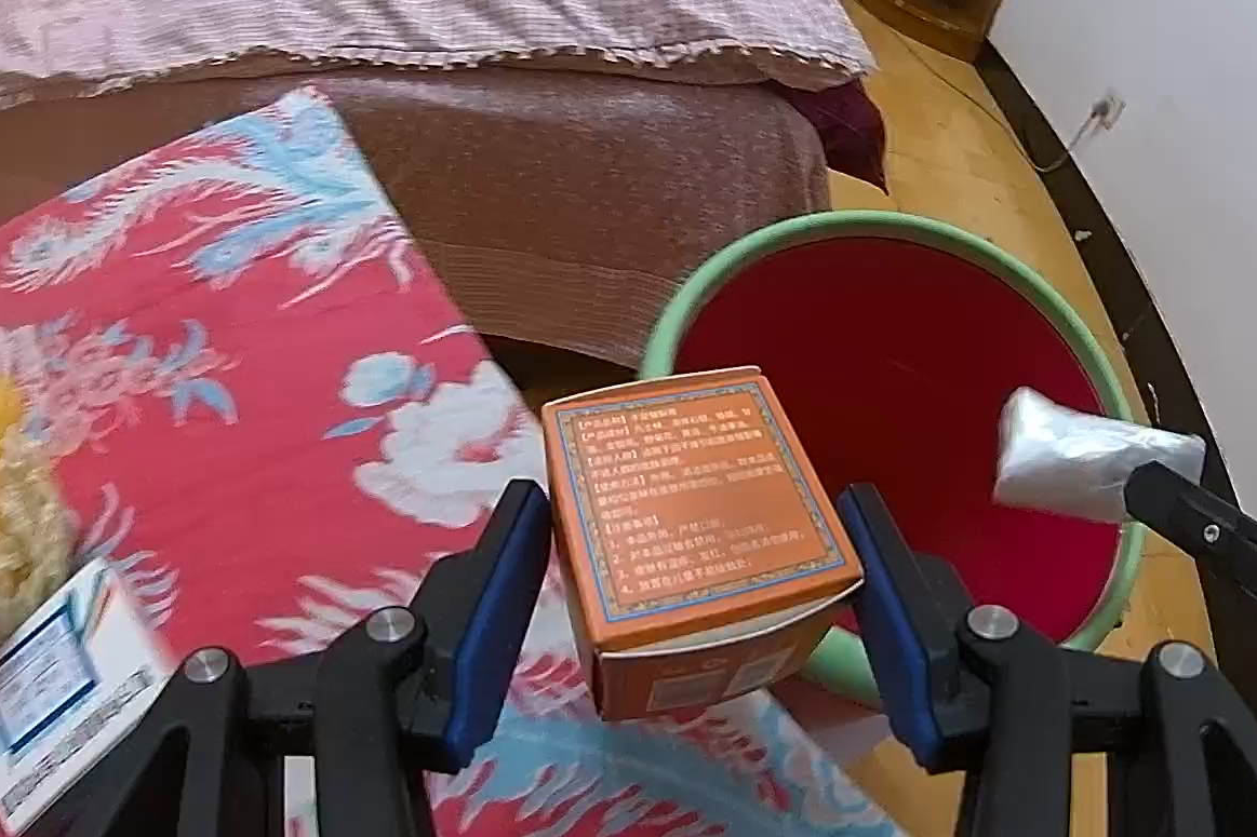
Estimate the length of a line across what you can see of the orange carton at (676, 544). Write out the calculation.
True size ≈ 4.5 cm
Edges: (563, 568), (835, 511)
Apparent size = sqrt((835 - 563)^2 + (568 - 511)^2) = 278 px
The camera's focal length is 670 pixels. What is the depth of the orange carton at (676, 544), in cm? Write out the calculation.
Depth = focal length * true size / apparent size = 670 * 4.5 / 278 = 10.8 cm
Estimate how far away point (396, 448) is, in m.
0.192
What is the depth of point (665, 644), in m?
0.091
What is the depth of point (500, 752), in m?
0.138
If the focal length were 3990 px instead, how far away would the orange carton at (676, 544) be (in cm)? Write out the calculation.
Depth = focal length * true size / apparent size = 3990 * 4.5 / 278 = 64.6 cm
